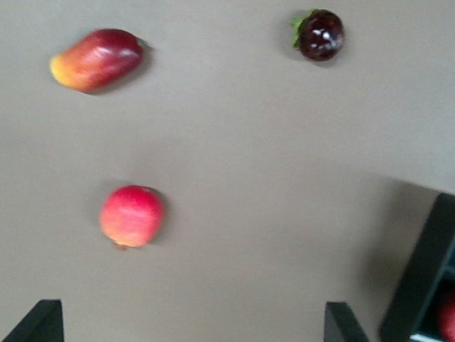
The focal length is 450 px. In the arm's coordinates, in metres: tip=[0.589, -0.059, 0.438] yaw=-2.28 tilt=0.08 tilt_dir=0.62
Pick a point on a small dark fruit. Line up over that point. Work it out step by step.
Small dark fruit: at (318, 31)
Spot straight below the gripper: (238, 178)
Error right in the image ≈ 0.100 m
Error up in the image ≈ 0.182 m
Image right, in the arm's axes = (cos(yaw), sin(yaw)) = (cos(-2.28), sin(-2.28)) = (-0.651, -0.759)
Image up, in the arm's axes = (-sin(yaw), cos(yaw)) = (0.759, -0.651)
Move = error right · image right + error up · image up = 0.100 · (-0.651, -0.759) + 0.182 · (0.759, -0.651) = (0.073, -0.194) m
New position = tip + move = (0.589, -0.059) + (0.073, -0.194) = (0.662, -0.253) m
Distance to move = √(0.073² + (-0.194)²) = 0.207 m
Lined up already (within 0.02 m)? 0.207 ≥ 0.02, so no
